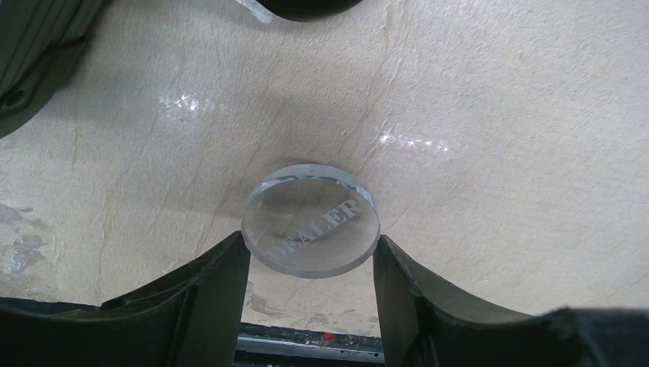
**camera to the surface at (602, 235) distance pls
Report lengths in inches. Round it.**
7 in

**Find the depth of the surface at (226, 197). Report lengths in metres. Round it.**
0.15 m

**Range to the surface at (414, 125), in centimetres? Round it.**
14 cm

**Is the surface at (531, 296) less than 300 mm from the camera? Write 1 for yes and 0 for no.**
1

